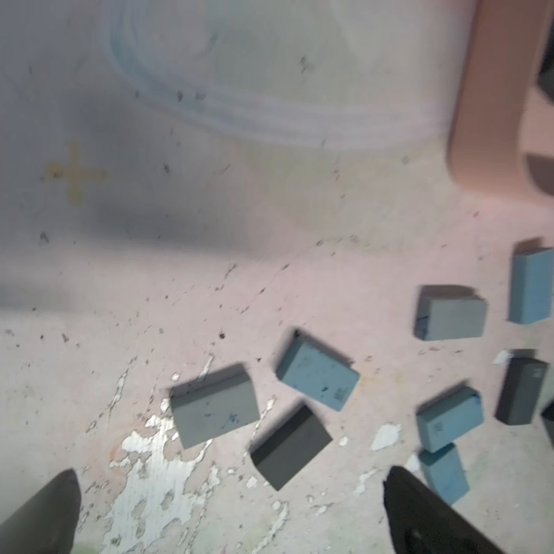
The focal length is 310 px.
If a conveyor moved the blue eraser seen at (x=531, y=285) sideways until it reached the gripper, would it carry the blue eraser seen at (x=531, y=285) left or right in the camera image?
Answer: Left
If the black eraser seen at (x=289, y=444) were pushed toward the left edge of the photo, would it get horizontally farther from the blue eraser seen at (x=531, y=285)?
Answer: Yes
